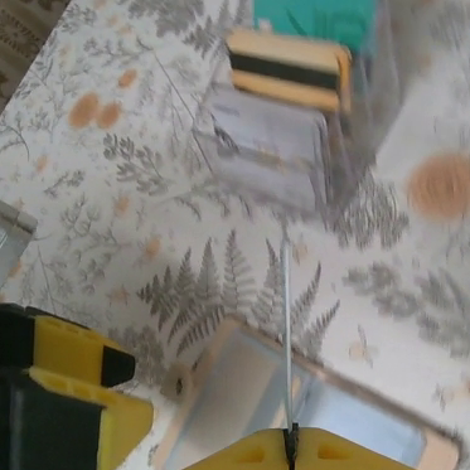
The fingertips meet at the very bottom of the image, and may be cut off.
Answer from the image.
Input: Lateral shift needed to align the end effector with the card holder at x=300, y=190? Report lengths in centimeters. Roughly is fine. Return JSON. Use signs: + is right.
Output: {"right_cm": 1}
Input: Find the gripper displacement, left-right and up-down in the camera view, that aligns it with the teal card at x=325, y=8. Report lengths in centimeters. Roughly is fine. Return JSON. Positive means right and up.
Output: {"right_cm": 2, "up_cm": 9}
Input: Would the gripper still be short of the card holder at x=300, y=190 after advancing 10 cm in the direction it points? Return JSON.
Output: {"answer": true}
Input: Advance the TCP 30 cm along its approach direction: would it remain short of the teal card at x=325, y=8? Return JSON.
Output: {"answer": false}
